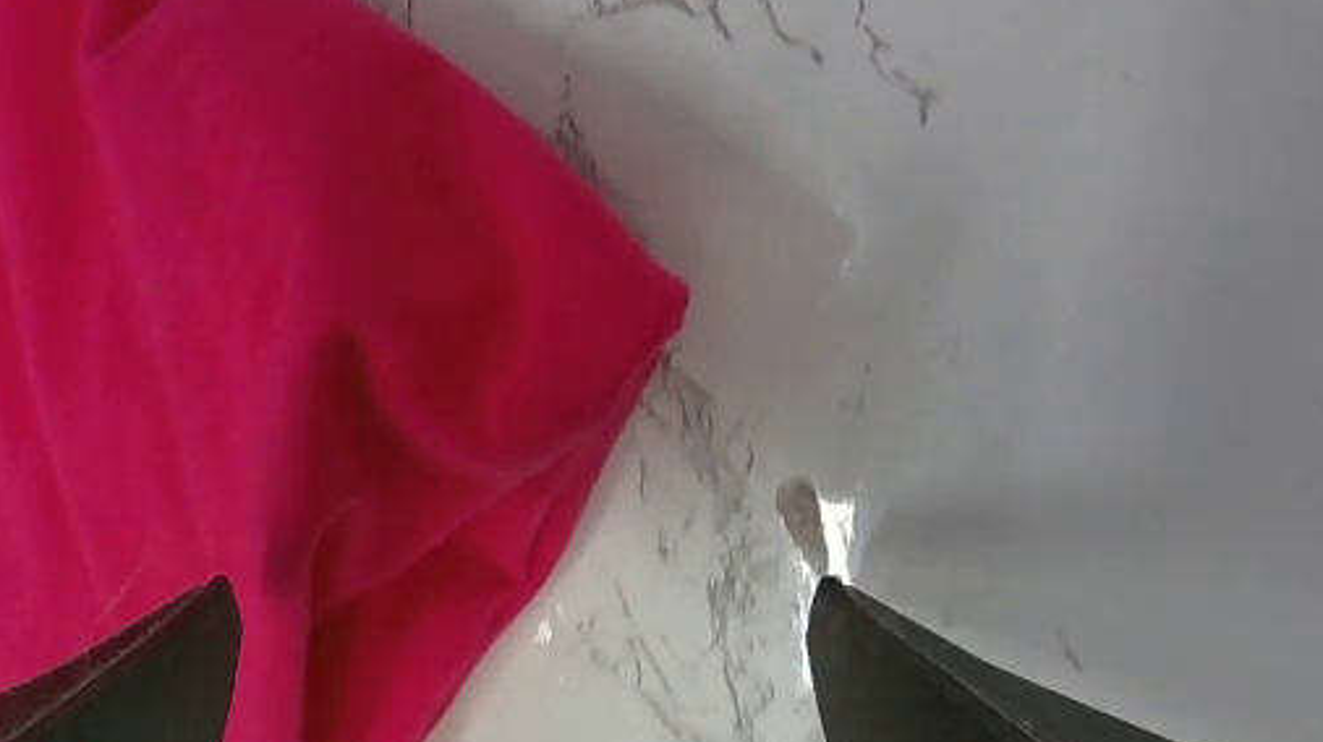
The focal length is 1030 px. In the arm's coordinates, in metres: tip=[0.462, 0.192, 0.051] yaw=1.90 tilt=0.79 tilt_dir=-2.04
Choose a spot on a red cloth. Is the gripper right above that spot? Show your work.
Red cloth: at (163, 283)
Going straight down, the gripper lands at: (643, 532)
Error right in the image ≈ -0.063 m
Error up in the image ≈ 0.044 m
Image right, in the arm's axes = (cos(yaw), sin(yaw)) = (cos(1.90), sin(1.90)) = (-0.323, 0.946)
Image up, in the arm's axes = (-sin(yaw), cos(yaw)) = (-0.946, -0.323)
Move = error right · image right + error up · image up = -0.063 · (-0.323, 0.946) + 0.044 · (-0.946, -0.323) = (-0.021, -0.074) m
Goal = tip + move = (0.462, 0.192) + (-0.021, -0.074) = (0.441, 0.118) m
Length of the move = √((-0.021)² + (-0.074)²) = 0.077 m
Lined up (within 0.02 m)? 0.077 ≥ 0.02, so no
